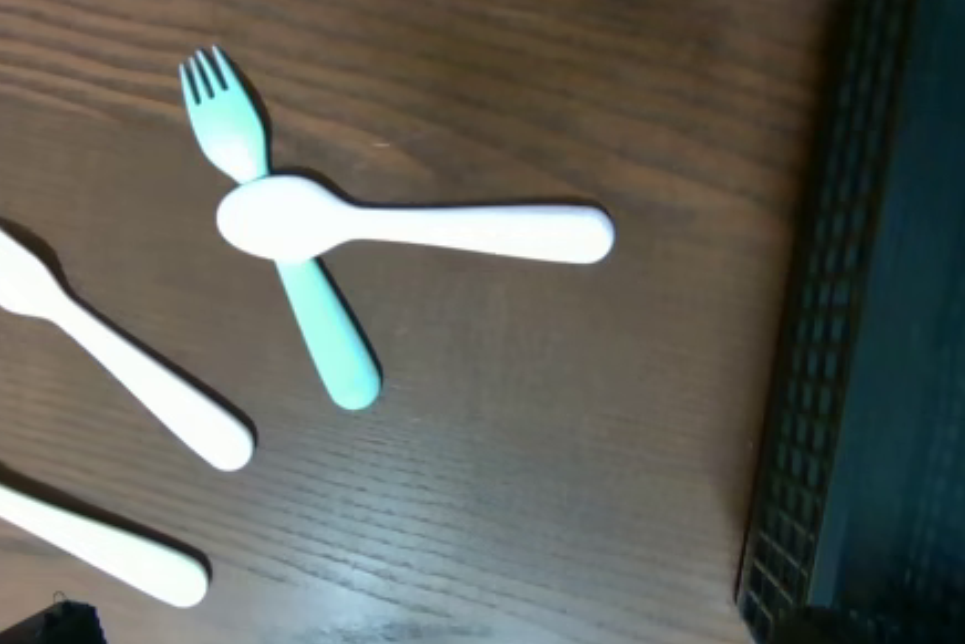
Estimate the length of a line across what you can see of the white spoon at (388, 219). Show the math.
Actual span ≈ 15.8 cm
Edges: (218, 219), (609, 219)
Apparent span = 609 − 218 = 391 px
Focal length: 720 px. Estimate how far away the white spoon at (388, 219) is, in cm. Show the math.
Distance from the camera = focal length × actual span / apparent span = 720 × 15.8 / 391 = 29.1 cm
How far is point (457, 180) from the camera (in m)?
0.29
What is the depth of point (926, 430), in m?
0.28
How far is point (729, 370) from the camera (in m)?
0.29
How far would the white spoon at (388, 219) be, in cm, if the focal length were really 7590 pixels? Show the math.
Distance from the camera = focal length × actual span / apparent span = 7590 × 15.8 / 391 = 306.7 cm
